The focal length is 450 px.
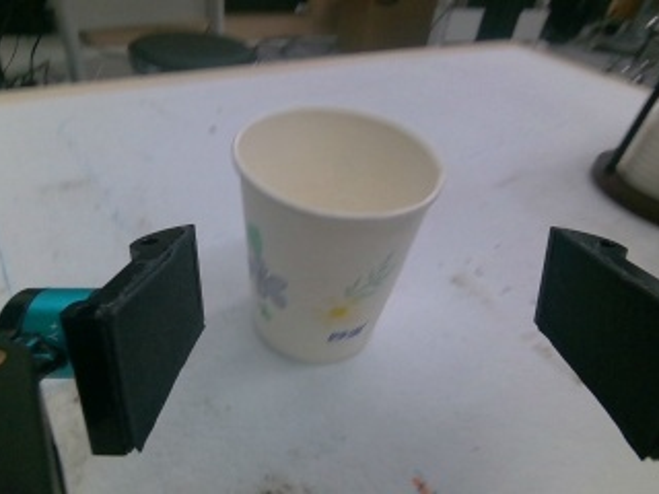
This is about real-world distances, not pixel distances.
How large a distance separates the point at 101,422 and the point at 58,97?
1.140ft

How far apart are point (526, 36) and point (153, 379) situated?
2.900 metres

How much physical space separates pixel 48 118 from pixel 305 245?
27.4 cm

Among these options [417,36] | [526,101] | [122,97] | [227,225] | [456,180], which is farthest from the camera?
[417,36]

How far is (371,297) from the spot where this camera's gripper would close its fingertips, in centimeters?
4.8

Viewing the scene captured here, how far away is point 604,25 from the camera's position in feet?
11.483

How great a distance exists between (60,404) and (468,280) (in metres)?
0.187

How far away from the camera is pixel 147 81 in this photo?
38.3cm

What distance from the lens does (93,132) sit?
304 millimetres

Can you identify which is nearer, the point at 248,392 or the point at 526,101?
the point at 248,392

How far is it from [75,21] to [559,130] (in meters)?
1.740

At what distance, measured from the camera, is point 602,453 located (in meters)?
0.166

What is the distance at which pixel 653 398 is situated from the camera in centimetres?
7.2

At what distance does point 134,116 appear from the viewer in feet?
1.081

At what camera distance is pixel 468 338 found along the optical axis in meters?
0.203

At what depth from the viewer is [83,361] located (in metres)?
0.068

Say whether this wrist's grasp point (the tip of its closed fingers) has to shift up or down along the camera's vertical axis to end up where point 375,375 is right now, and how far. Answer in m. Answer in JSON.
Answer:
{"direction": "down", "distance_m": 0.045}

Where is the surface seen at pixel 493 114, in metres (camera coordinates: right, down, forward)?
(0.156, -0.127, 0.426)

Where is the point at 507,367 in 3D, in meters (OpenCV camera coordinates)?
(0.077, 0.052, 0.192)

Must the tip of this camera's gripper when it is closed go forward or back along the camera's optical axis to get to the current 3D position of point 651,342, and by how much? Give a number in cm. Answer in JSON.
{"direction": "back", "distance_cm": 4.1}

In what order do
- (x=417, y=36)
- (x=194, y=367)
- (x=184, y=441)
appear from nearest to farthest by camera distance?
(x=184, y=441)
(x=194, y=367)
(x=417, y=36)

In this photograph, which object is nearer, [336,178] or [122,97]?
[336,178]

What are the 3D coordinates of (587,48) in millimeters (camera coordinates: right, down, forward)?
(1923, -1480, 3298)

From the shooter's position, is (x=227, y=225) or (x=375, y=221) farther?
(x=227, y=225)

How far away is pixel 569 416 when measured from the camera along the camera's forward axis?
6.97 inches

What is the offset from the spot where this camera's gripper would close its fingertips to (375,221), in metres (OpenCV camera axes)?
(0.003, -0.015, 0.013)

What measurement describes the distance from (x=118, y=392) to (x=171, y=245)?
0.031 metres
